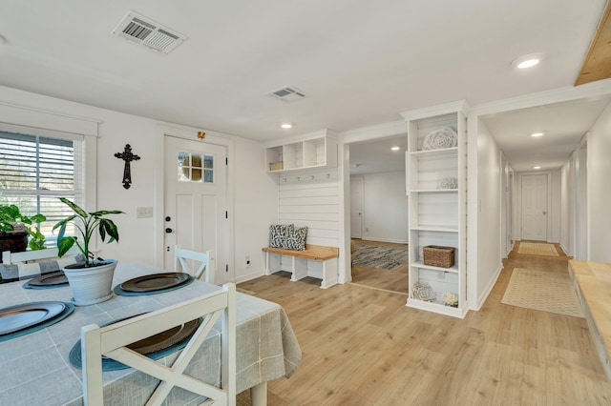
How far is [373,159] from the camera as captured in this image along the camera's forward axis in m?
6.79

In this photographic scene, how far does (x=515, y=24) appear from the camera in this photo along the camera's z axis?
1.66m

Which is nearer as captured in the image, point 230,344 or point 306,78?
point 230,344

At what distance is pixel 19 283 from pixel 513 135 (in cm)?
553

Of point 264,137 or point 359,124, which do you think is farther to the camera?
point 264,137

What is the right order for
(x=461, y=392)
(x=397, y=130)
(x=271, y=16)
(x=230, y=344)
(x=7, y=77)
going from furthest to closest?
(x=397, y=130), (x=7, y=77), (x=461, y=392), (x=271, y=16), (x=230, y=344)

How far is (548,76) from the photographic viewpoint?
235cm

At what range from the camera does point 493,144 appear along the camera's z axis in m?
4.28

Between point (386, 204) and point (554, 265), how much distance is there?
4.35 meters

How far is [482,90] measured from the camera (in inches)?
104

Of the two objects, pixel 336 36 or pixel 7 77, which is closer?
pixel 336 36

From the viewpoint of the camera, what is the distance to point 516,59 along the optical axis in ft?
6.75

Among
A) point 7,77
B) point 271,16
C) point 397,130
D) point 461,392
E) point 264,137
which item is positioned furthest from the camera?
point 264,137

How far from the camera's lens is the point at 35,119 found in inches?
105

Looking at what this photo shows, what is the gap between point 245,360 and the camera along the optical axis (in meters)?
1.22

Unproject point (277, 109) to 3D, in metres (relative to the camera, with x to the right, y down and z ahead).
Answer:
(-0.30, -1.00, 3.13)

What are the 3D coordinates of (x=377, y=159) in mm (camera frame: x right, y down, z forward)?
(1658, -999, 6785)

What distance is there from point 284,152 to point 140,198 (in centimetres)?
213

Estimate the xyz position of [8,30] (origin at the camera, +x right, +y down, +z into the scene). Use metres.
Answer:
(-1.71, -0.99, 1.70)

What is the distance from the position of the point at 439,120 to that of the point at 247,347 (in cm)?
320

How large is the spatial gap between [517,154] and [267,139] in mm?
5034

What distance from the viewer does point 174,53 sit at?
198 cm

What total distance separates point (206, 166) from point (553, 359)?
162 inches
